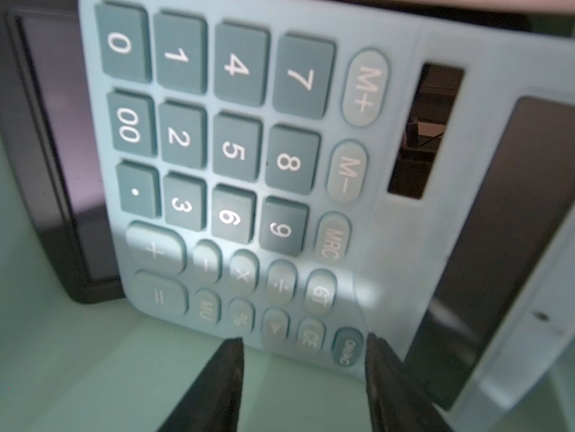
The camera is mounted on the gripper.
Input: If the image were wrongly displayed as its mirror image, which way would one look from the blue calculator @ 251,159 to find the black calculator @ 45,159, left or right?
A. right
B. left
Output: A. right
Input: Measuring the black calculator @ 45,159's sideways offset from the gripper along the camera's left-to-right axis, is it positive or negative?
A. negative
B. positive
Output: A. negative
